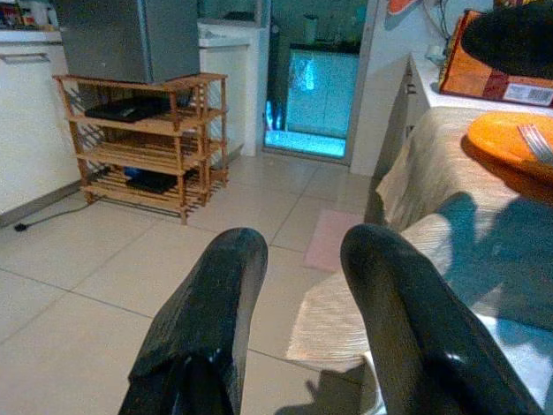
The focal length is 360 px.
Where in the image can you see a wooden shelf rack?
(146, 138)

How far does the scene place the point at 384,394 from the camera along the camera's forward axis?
0.074m

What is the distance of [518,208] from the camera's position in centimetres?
22.9

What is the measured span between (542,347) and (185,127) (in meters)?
1.330

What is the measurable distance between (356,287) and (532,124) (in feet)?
1.210

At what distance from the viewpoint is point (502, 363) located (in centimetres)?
6.0

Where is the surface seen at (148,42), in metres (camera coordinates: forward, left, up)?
(1.239, 0.441, 0.569)

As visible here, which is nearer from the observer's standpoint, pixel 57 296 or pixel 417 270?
pixel 417 270

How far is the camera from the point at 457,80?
24.06 inches

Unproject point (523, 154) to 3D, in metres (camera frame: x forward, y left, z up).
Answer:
(0.292, -0.202, 0.043)

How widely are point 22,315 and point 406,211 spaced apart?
111.4cm

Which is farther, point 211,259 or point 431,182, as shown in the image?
point 431,182

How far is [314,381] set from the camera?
91.4 cm

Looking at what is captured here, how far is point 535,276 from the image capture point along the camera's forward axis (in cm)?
24.2

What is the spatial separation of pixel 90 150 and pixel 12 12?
0.558 m

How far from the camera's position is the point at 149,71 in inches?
50.33

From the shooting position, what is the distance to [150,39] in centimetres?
124.2
